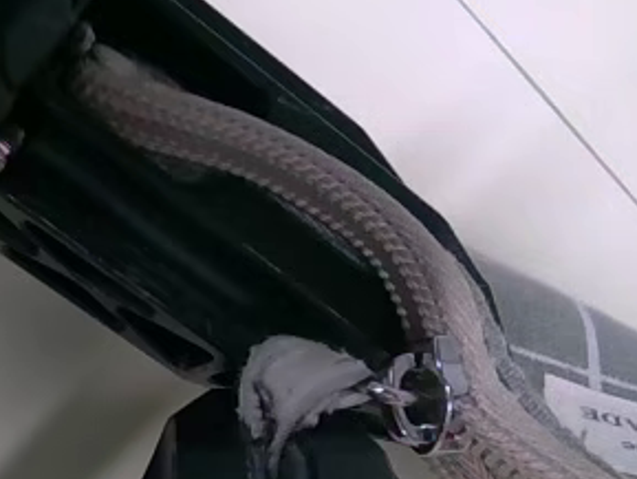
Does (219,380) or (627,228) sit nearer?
(219,380)

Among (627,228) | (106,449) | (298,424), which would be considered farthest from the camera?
(627,228)

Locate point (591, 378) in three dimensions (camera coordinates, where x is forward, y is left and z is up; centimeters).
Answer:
(14.6, -4.3, -2.2)

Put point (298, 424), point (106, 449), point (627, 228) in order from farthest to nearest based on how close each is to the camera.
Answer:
point (627, 228) → point (106, 449) → point (298, 424)

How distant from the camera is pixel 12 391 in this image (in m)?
0.15

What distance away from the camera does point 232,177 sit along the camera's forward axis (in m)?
0.09

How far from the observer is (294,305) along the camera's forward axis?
8.9 centimetres

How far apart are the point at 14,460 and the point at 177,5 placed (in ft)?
0.30

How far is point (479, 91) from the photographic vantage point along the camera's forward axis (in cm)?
28.0

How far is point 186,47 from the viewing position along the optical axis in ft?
0.33

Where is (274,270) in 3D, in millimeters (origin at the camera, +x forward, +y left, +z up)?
(89, 5, -3)

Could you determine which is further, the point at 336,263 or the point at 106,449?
the point at 106,449

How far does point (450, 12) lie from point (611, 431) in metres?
0.19

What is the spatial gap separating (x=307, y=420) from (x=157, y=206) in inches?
1.03

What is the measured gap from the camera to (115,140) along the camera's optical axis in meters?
0.09

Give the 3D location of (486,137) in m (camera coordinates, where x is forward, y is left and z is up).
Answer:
(0.268, -0.047, 0.028)

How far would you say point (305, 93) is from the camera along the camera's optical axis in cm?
10.6

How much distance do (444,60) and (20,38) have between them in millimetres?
221

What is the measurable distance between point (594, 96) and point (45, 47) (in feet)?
0.83

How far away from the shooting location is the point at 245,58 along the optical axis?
10.2 centimetres

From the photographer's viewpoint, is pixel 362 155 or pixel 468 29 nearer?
pixel 362 155

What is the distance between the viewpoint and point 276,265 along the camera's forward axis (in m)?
0.09
